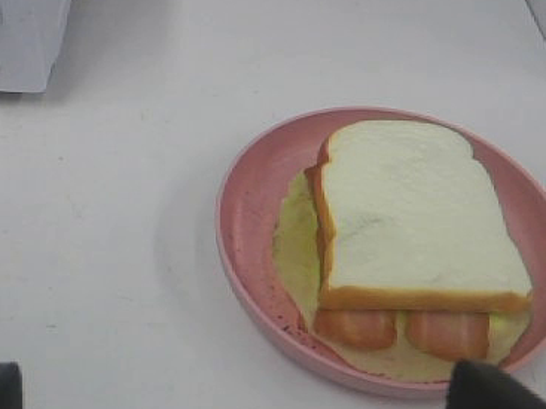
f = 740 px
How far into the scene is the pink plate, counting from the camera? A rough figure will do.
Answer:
Roughly 474 millimeters from the viewpoint.
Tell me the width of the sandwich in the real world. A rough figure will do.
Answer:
roughly 126 millimeters
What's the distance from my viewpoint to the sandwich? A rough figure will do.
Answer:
About 383 millimeters.
